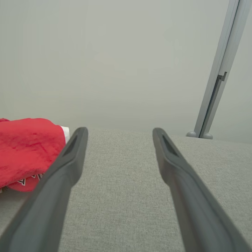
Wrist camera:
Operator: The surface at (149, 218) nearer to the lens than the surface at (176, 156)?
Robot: No.
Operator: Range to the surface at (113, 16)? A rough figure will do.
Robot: 23in.
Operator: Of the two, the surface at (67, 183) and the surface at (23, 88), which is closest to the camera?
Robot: The surface at (67, 183).
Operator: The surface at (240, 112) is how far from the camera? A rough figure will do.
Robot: 27in.
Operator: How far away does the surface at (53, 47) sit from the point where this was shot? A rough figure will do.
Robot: 25in.
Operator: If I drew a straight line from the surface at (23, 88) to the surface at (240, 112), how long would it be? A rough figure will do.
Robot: 36in.
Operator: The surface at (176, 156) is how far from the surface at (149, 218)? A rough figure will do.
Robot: 7in.
